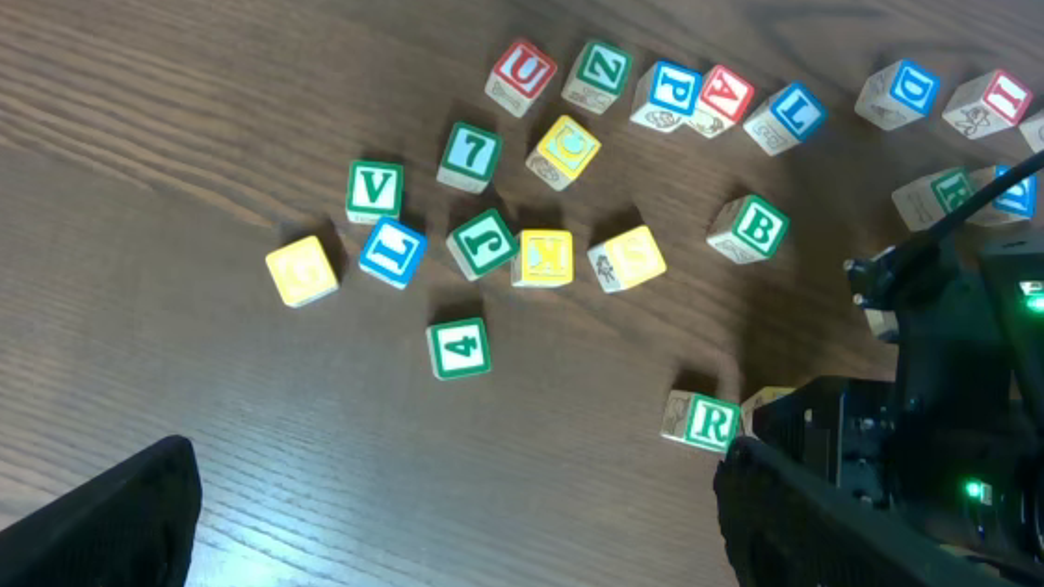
To switch this shot from landscape to portrait, suppose you rotate it a quarter turn to the left, counterclockwise. Would the block @ (625, 259) then sit below or above the yellow cube @ (298, 264)?
Above
If the block @ (625, 259) is handed over to where the blue-lettered cube @ (394, 249) sits, which way does it travel in the image, left or right?
Left
